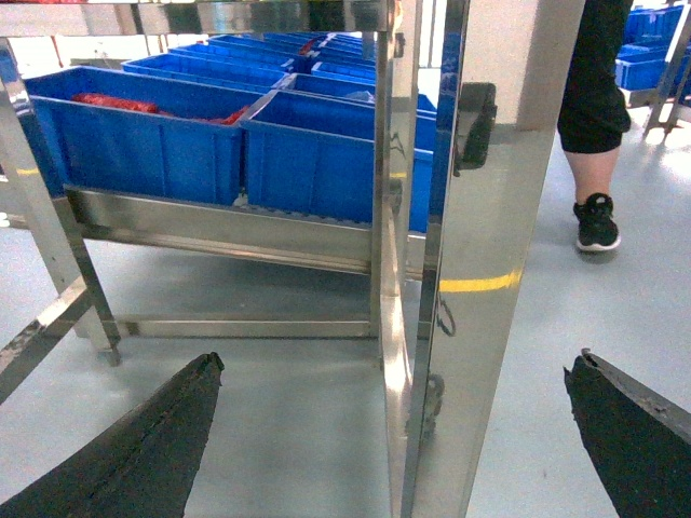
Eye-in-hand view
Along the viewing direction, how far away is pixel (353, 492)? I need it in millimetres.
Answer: Roughly 679 mm.
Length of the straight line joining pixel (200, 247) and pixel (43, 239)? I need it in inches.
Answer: Roughly 11.0 in.
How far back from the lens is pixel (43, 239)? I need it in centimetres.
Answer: Roughly 80.9 cm.
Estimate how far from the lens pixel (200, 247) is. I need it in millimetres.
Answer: Roughly 887 mm.
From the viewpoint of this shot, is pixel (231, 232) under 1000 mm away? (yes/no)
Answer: Yes.
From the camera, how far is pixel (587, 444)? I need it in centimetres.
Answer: Roughly 9.3 cm.
